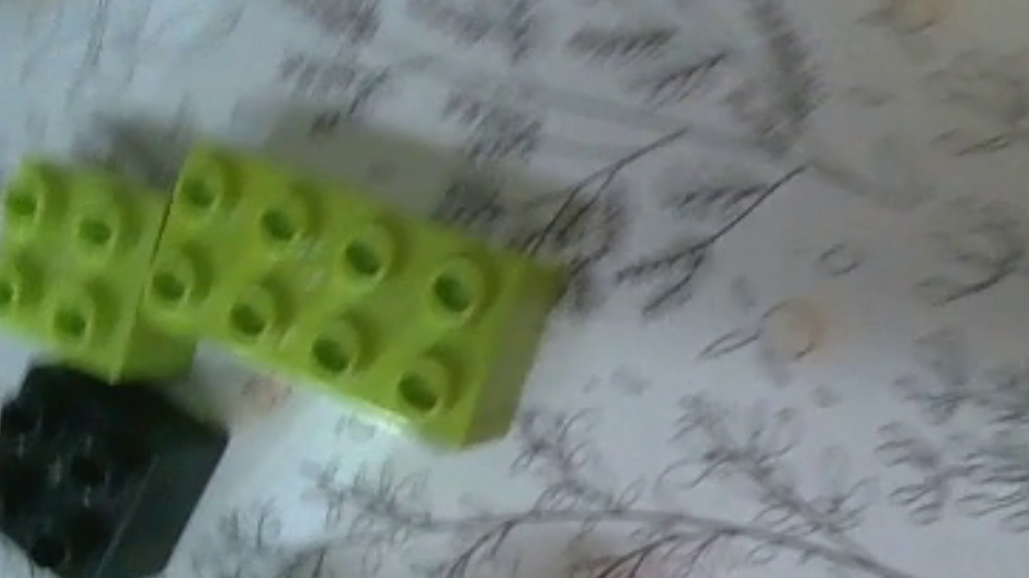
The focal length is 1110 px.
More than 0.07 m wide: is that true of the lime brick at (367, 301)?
no
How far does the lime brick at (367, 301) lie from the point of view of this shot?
About 17.5 cm.
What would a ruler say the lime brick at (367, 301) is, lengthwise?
My estimate is 6.5 cm.
